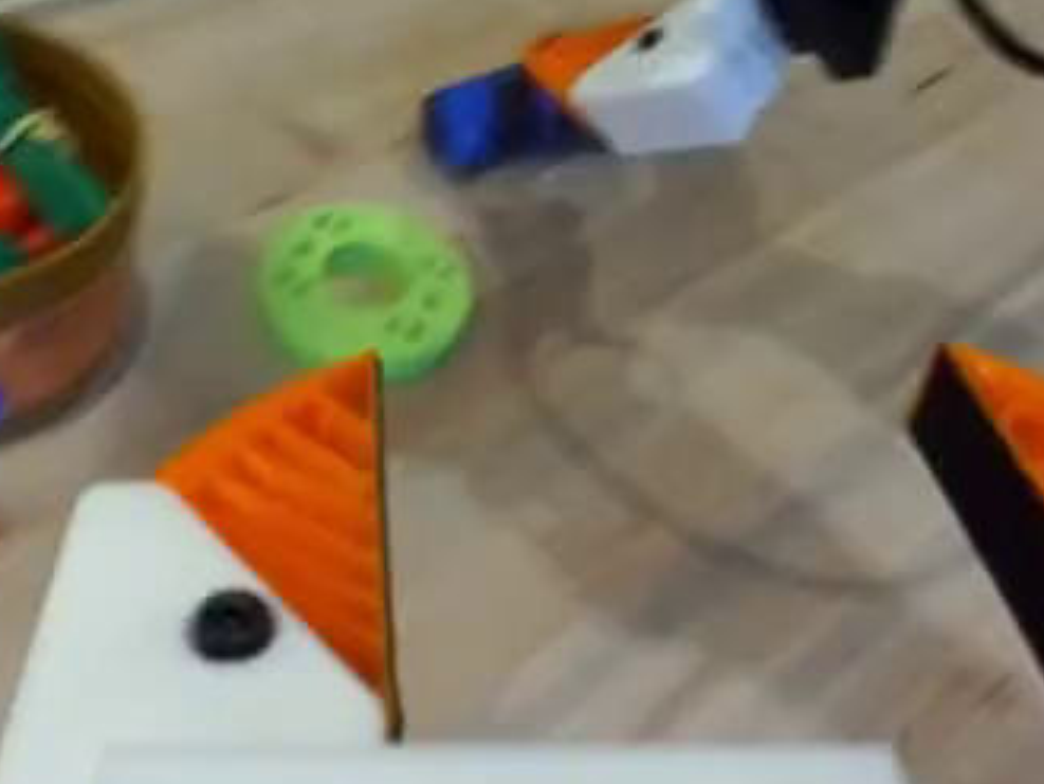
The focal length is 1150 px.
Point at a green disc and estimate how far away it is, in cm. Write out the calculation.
Location: (366, 287)
Edges: (257, 273), (470, 307)
Span in pixels = √((470 - 257)² + (307 - 273)²) = 216 px
True span ≈ 8.7 cm
Distance = focal length × true span / span in pixels = 1150 × 8.7 / 216 = 46.3 cm
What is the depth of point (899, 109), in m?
0.643
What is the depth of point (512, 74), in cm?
53.9
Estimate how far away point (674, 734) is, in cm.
39.2
